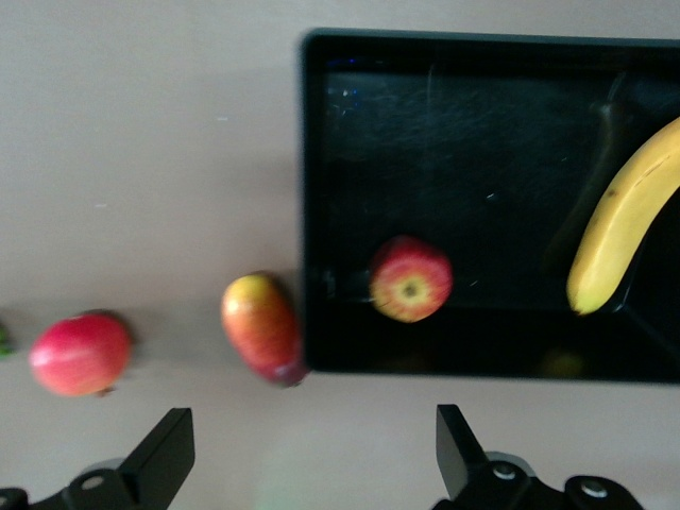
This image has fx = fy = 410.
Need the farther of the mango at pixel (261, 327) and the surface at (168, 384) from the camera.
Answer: The surface at (168, 384)
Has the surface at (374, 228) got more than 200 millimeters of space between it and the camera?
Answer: Yes
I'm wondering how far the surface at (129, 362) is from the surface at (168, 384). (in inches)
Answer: 1.9 inches
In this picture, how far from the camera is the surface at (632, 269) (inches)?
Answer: 15.4 inches
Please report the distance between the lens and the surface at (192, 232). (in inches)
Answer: 15.4 inches
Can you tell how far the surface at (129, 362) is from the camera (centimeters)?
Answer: 45.9 centimeters
